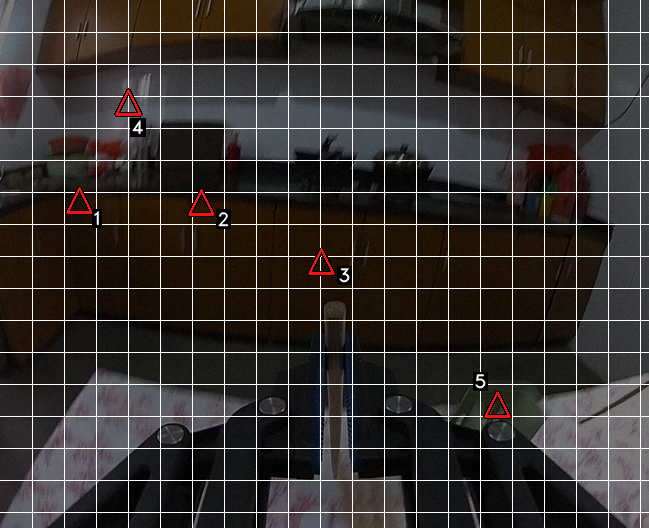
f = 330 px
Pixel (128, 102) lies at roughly one hundred sixty-seven centimetres from the camera.
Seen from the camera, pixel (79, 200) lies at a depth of one hundred thirty centimetres.
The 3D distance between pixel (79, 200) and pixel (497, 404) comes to one hundred eighty centimetres.
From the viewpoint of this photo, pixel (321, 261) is one hundred forty-six centimetres away.
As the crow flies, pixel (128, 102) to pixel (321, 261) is one hundred sixty-three centimetres.
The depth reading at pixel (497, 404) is thirty-two centimetres.
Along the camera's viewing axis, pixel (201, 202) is one hundred thirty-four centimetres out.
